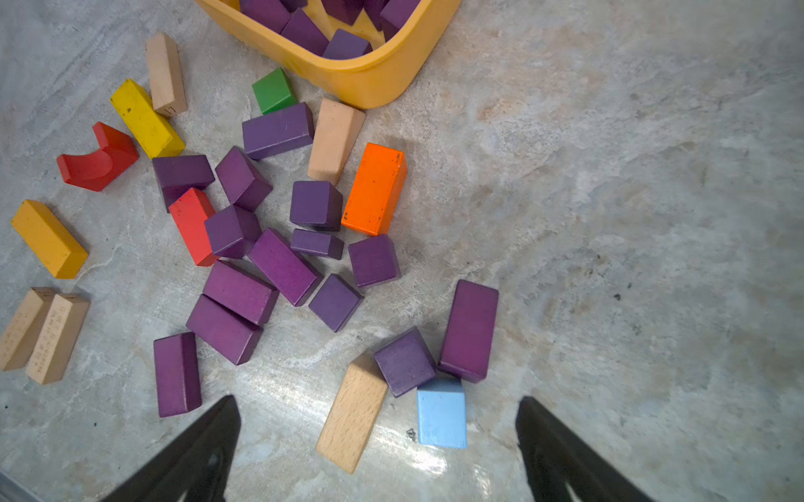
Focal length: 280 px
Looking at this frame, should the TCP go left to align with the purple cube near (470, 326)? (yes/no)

no

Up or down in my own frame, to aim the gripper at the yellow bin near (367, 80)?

up

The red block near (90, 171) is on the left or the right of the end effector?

left

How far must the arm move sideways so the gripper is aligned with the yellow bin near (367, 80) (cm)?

left: 1.4 cm

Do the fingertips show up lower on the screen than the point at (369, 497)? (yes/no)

no

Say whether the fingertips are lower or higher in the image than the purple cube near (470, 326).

lower

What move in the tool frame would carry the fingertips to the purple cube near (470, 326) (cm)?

right: 6.1 cm, then down: 5.0 cm, then forward: 9.8 cm

